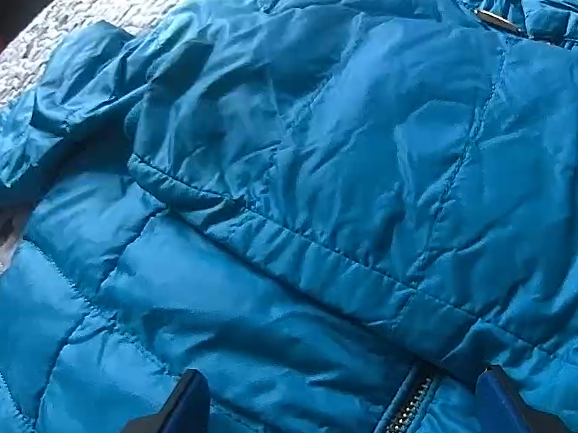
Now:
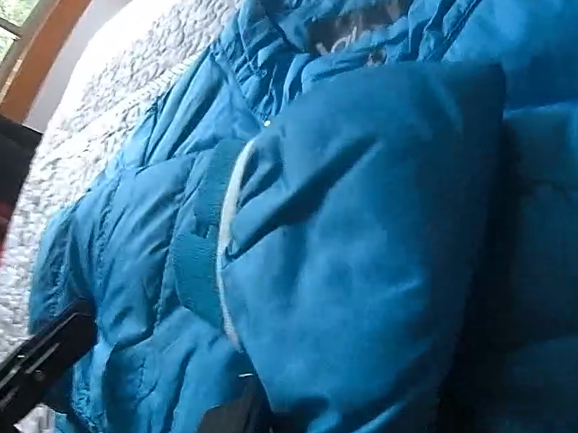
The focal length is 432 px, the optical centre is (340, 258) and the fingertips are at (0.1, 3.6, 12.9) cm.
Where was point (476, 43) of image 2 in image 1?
out of view
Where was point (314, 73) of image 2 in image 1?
out of view
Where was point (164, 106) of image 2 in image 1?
out of view
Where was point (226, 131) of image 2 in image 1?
[427, 0]
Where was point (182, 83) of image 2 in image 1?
out of view
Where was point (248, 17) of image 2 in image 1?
out of view
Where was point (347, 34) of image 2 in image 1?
out of view
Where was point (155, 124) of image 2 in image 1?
out of view
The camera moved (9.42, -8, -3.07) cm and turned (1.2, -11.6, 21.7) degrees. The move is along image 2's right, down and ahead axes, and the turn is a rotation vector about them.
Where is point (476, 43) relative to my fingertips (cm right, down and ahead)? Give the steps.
Same point in image 1: out of view, so can't triangulate
Depth ≈ 14.1 cm
Right of the camera ≈ 5.1 cm
Down from the camera ≈ -8.0 cm
From the fingertips = (right, down, depth) - fingertips = (5.1, -8.0, 14.1) - (0.1, 3.6, 12.9) = (5.0, -11.6, 1.2) cm
Would closing now pinch that exact spot? no
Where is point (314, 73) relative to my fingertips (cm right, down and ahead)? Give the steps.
Same point in image 1: out of view, so can't triangulate
Depth ≈ 19.4 cm
Right of the camera ≈ -1.2 cm
Down from the camera ≈ -8.9 cm
From the fingertips = (right, down, depth) - fingertips = (-1.2, -8.9, 19.4) - (0.1, 3.6, 12.9) = (-1.3, -12.5, 6.5) cm
Would closing now pinch that exact spot? no
